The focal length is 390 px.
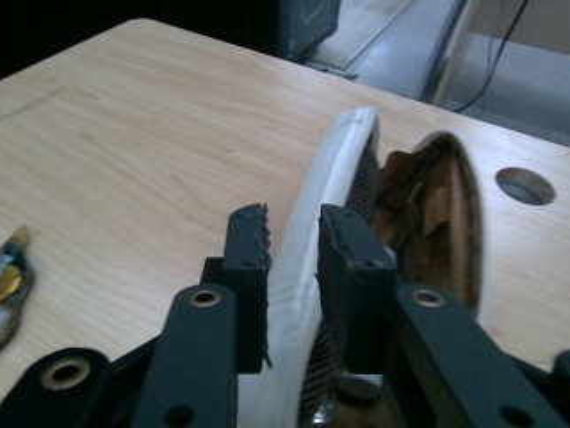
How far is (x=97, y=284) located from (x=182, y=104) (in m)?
0.230

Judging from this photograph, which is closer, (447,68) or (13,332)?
(13,332)

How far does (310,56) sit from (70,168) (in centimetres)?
169.0

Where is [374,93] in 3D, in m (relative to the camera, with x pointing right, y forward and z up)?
(0.102, 0.451, 0.138)

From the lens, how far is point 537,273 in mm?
293

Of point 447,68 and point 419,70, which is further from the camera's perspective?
point 419,70

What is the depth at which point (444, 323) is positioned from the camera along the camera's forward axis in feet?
0.219

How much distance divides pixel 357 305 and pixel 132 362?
0.043 meters

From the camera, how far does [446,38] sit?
1.507 metres

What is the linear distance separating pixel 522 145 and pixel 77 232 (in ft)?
1.381

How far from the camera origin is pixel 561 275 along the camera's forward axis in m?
0.294

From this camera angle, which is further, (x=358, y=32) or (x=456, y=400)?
(x=358, y=32)

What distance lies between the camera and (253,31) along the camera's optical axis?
1.399 m

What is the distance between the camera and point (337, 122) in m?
0.234

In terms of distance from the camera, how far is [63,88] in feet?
1.393

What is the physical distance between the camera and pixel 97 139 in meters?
0.367

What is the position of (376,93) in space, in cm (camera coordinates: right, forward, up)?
(10.4, 45.1, 13.8)

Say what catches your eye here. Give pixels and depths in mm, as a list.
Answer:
- pouch (341,161): 192 mm
